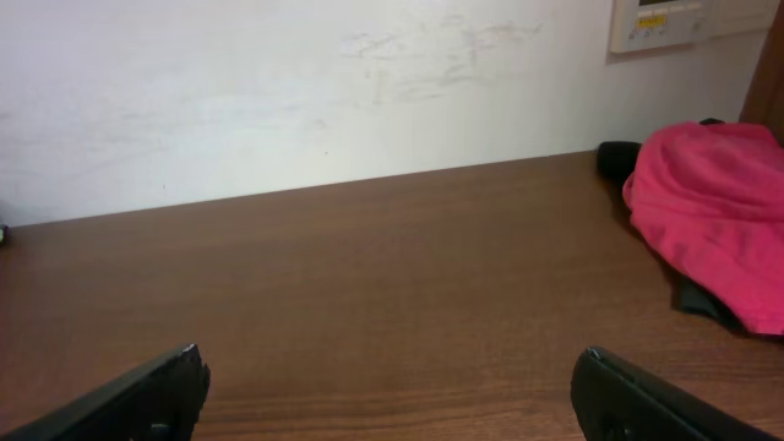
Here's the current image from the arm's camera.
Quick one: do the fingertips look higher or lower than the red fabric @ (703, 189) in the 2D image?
lower
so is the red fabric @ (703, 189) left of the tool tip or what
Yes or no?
no
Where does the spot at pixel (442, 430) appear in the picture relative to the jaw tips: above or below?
below
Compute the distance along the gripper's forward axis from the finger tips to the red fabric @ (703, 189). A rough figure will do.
12in
